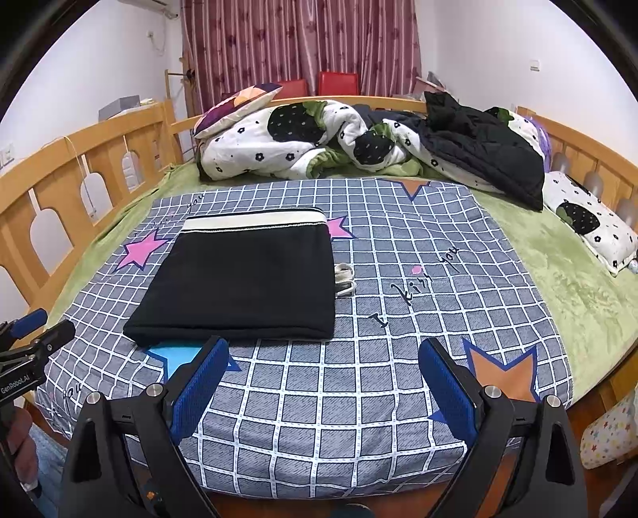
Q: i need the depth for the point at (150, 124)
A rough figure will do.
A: 30 in
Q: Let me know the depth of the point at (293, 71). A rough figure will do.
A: 69 in
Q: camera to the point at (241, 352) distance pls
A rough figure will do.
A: 12 in
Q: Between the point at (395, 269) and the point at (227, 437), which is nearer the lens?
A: The point at (227, 437)
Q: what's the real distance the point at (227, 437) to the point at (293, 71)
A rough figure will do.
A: 103 in
